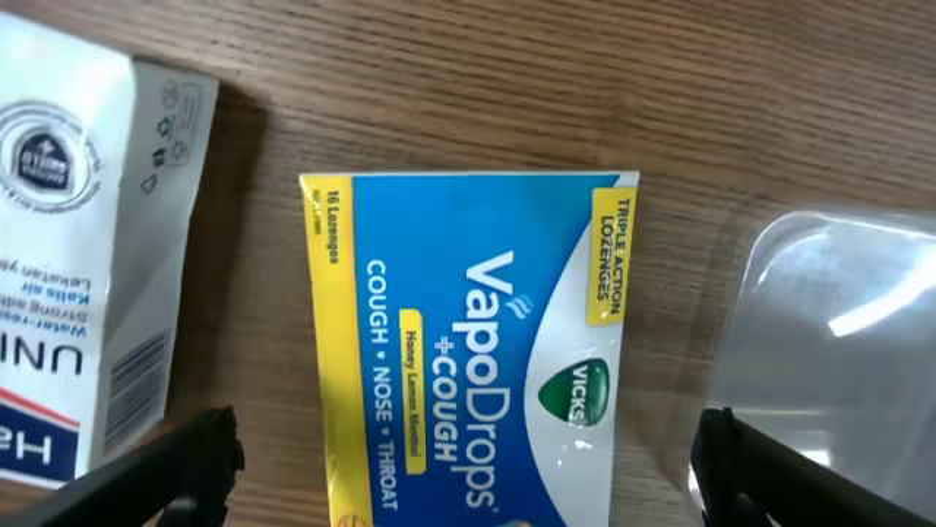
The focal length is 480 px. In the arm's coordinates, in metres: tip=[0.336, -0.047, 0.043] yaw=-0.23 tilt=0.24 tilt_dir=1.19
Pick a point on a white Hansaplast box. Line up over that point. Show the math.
White Hansaplast box: pixel (106, 114)
Going straight down, the gripper lands at: (462, 375)
Offset right in the picture: about -0.073 m
Offset up in the picture: about 0.062 m
Picture right, in the arm's axes = (cos(yaw), sin(yaw)) = (cos(-0.23), sin(-0.23)) = (0.974, -0.228)
Picture up, in the arm's axes = (-sin(yaw), cos(yaw)) = (0.228, 0.974)
Move = offset right * picture right + offset up * picture up = -0.073 * (0.974, -0.228) + 0.062 * (0.228, 0.974) = (-0.057, 0.077) m
Target = tip + move = (0.336, -0.047) + (-0.057, 0.077) = (0.279, 0.030) m
Distance to move = sqrt((-0.057)^2 + 0.077^2) = 0.096 m
Lined up to begin with (within 0.02 m)? 0.096 >= 0.02, so no
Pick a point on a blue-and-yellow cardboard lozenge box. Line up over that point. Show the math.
Blue-and-yellow cardboard lozenge box: pixel (470, 262)
Going straight down, the gripper lands at: (462, 375)
Offset right in the picture: about 0.001 m
Offset up in the picture: about 0.029 m
Picture right, in the arm's axes = (cos(yaw), sin(yaw)) = (cos(-0.23), sin(-0.23)) = (0.974, -0.228)
Picture up, in the arm's axes = (-sin(yaw), cos(yaw)) = (0.228, 0.974)
Move = offset right * picture right + offset up * picture up = 0.001 * (0.974, -0.228) + 0.029 * (0.228, 0.974) = (0.008, 0.028) m
Target = tip + move = (0.336, -0.047) + (0.008, 0.028) = (0.344, -0.019) m
Distance to move = sqrt(0.008^2 + 0.028^2) = 0.029 m
Lined up to begin with (within 0.02 m)? 0.029 >= 0.02, so no
